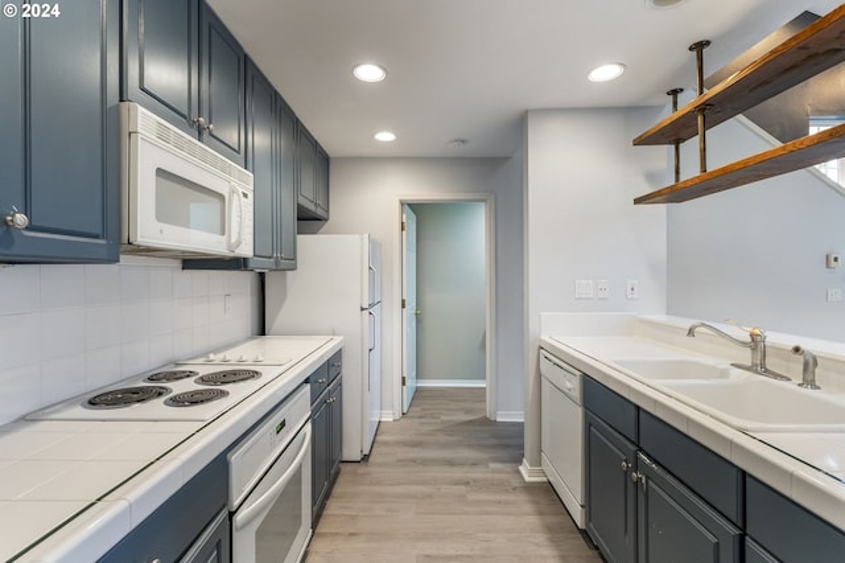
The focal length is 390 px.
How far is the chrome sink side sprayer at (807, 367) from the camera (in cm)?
132.1
